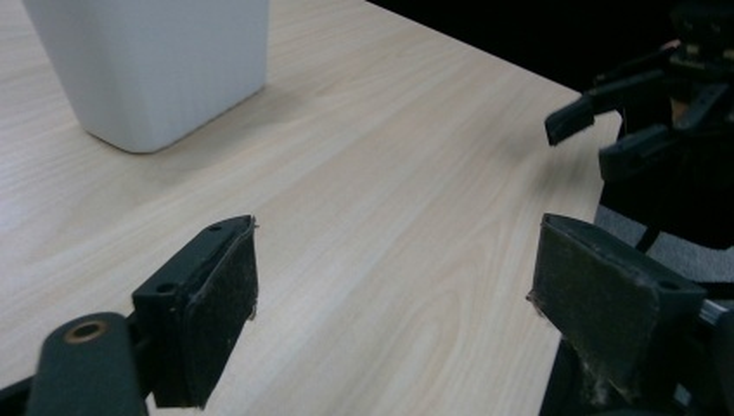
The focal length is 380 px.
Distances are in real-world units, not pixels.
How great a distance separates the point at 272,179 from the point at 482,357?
0.170 meters

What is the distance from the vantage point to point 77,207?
8.32 inches

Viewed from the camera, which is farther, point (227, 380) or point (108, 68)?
point (108, 68)

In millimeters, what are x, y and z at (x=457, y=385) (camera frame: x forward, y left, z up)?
(181, -45, -87)

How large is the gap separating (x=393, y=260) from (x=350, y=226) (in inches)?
1.42

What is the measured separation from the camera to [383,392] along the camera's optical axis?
17.2 centimetres

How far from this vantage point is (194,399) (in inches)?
2.63

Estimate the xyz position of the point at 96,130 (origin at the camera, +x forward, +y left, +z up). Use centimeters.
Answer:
(24.5, 17.7, 5.0)

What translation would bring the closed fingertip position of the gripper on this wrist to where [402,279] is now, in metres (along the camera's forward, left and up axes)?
(0.106, -0.011, -0.036)

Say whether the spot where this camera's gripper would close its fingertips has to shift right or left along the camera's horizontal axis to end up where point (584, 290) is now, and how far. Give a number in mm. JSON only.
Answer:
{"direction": "right", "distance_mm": 35}

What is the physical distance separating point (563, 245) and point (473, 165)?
0.790 ft

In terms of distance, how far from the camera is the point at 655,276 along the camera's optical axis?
64 millimetres

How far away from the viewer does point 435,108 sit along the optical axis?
37.2 cm

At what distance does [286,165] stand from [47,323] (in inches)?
6.19

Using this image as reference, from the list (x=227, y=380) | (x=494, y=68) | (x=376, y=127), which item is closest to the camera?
(x=227, y=380)

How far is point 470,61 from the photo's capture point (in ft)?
1.560

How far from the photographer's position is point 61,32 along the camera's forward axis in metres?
0.196

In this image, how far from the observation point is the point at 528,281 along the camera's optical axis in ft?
0.778

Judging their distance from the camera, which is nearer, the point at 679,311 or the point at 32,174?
the point at 679,311

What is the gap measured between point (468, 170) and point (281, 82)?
0.622 ft

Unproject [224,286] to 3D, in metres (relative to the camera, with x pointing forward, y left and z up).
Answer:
(0.077, 0.029, -0.017)

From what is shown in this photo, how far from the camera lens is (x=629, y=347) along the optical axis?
6.6 cm

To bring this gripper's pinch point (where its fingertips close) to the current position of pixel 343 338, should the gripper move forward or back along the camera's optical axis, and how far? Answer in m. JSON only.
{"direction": "forward", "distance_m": 0.074}

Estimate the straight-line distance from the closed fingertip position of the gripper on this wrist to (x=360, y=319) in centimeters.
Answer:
9.9

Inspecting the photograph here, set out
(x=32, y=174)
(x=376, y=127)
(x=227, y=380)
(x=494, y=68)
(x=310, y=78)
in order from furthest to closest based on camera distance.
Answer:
(x=494, y=68) > (x=310, y=78) > (x=376, y=127) > (x=32, y=174) > (x=227, y=380)

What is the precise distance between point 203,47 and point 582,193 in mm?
313

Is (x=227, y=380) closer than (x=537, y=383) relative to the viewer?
Yes
